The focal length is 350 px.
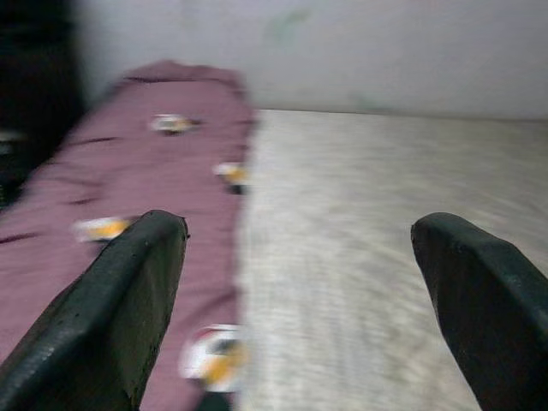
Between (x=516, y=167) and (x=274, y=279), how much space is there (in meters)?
0.81

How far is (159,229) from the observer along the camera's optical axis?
0.270 feet

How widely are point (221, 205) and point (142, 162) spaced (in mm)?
261

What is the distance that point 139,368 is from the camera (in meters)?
0.07

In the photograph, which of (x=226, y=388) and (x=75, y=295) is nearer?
(x=75, y=295)

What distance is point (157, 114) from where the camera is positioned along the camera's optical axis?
3.352ft

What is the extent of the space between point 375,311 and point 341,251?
139mm

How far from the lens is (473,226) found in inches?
3.41

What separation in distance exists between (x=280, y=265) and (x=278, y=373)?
200 mm

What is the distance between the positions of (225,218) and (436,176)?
57.2cm

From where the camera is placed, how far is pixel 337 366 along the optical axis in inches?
18.71

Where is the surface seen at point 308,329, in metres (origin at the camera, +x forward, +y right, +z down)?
(0.522, 0.050, 0.188)

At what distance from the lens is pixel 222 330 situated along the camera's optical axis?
0.48 metres

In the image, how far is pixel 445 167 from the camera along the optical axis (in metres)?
0.96

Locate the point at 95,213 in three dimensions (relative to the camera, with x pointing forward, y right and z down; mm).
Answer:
(685, -352, 21)

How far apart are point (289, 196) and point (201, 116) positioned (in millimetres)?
428

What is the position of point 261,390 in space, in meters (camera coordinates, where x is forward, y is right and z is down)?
(0.444, -0.017, 0.239)

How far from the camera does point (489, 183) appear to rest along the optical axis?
0.90 meters

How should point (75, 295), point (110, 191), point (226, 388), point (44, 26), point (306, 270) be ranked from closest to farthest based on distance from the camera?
point (75, 295)
point (226, 388)
point (306, 270)
point (110, 191)
point (44, 26)

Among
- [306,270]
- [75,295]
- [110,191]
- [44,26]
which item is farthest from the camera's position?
[44,26]

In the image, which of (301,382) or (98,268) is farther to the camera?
(301,382)

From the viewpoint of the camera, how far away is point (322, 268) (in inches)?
24.59

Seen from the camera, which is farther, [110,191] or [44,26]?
[44,26]
